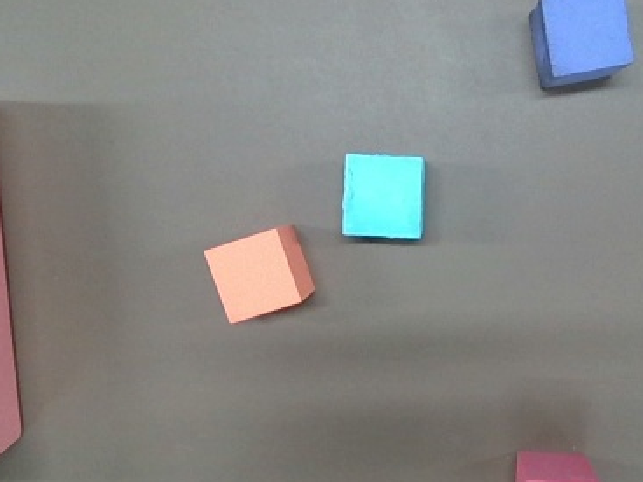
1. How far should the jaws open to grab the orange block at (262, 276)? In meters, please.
0.071 m wide.
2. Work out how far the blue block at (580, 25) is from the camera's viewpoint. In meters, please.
It's 0.480 m away.
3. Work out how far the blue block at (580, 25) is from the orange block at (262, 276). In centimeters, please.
The distance is about 29.6 cm.
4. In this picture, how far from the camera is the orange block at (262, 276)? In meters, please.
Somewhere near 0.516 m.
